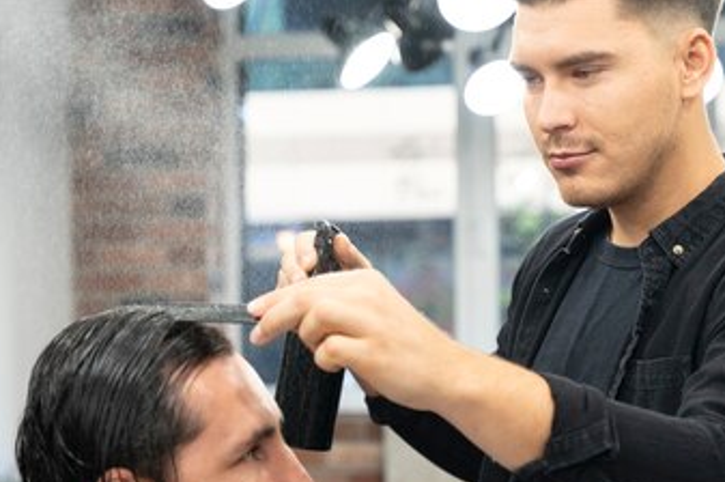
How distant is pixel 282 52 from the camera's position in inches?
112

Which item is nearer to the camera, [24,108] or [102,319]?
[102,319]

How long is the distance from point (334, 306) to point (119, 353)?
1.20 ft

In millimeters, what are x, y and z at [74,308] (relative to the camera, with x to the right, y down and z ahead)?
(-431, 101, 2645)

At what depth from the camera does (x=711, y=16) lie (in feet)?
5.21

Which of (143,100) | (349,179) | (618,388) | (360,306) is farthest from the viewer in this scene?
(349,179)

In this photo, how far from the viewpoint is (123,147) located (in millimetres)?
2561

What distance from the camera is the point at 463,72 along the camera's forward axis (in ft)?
13.5

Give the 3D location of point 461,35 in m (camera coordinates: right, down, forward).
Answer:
(0.23, -0.47, 4.06)

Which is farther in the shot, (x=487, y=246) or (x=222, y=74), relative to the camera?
(x=487, y=246)

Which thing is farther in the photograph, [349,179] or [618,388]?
[349,179]

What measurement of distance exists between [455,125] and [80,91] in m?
1.73

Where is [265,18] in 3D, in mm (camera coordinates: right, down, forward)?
(-152, -349, 2787)

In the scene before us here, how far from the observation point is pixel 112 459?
153cm

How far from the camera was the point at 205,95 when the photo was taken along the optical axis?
2619 millimetres

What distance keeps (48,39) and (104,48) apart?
108 mm

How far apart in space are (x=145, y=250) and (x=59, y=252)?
0.14 m

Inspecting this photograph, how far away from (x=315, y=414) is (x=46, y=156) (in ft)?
4.11

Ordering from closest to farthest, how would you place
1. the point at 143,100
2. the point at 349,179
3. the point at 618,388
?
the point at 618,388 < the point at 143,100 < the point at 349,179

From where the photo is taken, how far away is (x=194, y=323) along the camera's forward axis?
1.57m

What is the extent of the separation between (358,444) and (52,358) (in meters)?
2.77

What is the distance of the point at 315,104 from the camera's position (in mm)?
3614

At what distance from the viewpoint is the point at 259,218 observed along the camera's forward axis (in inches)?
126
